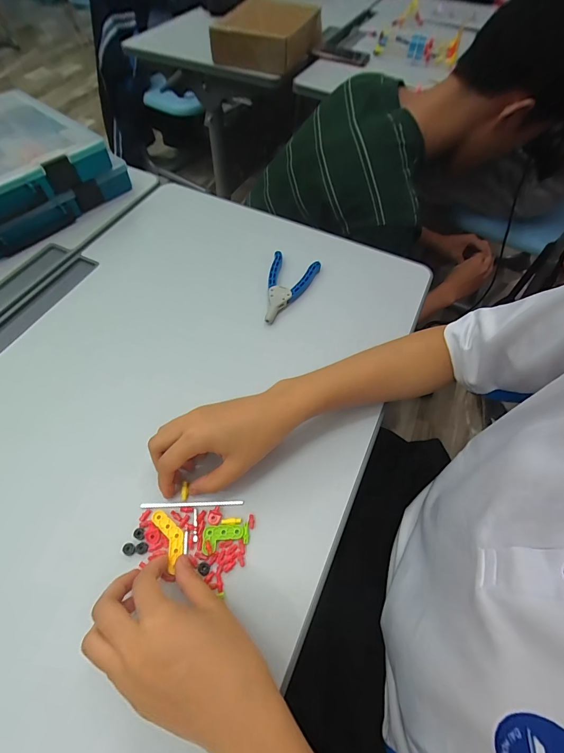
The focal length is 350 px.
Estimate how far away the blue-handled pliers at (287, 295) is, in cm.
48.4
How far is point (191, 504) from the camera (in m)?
0.341
